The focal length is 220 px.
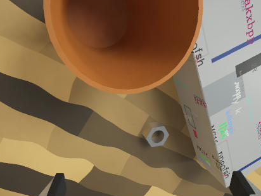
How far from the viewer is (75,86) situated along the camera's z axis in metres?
0.221

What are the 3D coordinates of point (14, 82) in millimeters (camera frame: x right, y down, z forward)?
(-106, -14, 203)

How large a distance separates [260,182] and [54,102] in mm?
365

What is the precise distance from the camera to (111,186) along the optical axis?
277 mm

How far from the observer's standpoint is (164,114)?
266 millimetres

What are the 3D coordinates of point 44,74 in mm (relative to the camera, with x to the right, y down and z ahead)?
(-81, -22, 209)

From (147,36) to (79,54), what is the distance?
58mm

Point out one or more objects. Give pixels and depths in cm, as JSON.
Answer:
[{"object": "nut", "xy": [157, 138], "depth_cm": 26.7}, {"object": "box", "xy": [241, 76], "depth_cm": 20.9}, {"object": "cup", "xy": [124, 29], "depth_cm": 21.4}]

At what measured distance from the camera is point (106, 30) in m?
0.209

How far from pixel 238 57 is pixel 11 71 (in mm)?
206

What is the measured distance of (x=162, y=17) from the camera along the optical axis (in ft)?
0.536

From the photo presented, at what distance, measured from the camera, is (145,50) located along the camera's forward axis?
17.3 centimetres

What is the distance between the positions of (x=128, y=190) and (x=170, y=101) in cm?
13.1

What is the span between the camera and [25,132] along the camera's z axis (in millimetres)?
221

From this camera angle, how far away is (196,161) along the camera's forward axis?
0.310 m
